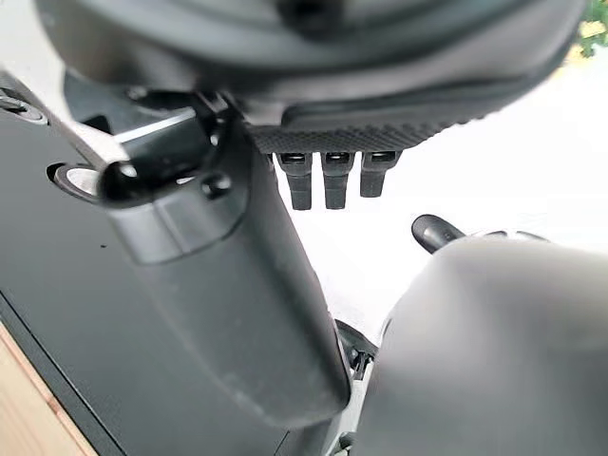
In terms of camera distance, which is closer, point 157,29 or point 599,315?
point 157,29

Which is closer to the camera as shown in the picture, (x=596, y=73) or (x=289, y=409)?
(x=289, y=409)

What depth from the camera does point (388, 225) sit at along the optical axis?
23.09 inches

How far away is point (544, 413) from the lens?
68mm

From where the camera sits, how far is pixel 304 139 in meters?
0.078

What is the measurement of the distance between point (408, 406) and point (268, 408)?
1.89 inches

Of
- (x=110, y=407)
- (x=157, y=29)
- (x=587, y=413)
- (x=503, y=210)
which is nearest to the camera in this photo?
(x=157, y=29)

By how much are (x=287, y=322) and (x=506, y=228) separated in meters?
0.583

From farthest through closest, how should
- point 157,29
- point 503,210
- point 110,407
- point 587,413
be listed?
1. point 503,210
2. point 110,407
3. point 587,413
4. point 157,29

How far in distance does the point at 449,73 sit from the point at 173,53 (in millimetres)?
48

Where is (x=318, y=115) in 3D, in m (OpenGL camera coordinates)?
(0.003, 0.026, -0.061)

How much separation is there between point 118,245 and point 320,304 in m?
0.682

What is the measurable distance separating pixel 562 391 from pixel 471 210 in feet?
1.742

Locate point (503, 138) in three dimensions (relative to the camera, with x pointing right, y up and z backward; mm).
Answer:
(356, 174, -503)

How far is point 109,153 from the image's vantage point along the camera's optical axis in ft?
2.654

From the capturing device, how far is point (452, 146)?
1.748 ft

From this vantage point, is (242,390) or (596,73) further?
(596,73)

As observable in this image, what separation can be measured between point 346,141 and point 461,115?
2.9 centimetres

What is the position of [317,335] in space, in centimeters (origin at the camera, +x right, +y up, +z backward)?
(0.4, -2.5, -7.3)

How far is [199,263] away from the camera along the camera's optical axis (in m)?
0.054

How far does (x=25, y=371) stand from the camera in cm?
34.0

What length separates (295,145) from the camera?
81 millimetres

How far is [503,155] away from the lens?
0.506 m
